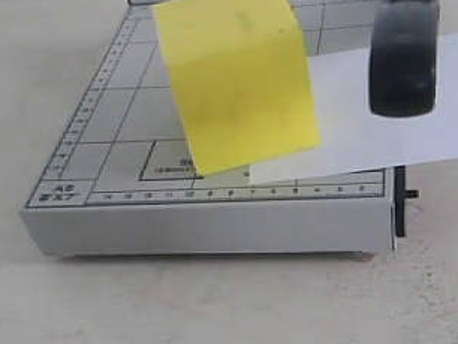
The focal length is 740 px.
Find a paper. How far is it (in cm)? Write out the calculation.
Location: (232, 41)
Edge pixels: (172, 92), (306, 56)
Apparent size = √((306 - 172)² + (92 - 56)²) = 139 px
Physical size ≈ 6.0 cm
Distance from the camera = focal length × physical size / apparent size = 740 × 6.0 / 139 = 31.9 cm
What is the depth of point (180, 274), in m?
0.36
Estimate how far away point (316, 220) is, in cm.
33.3
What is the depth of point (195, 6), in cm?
33.9
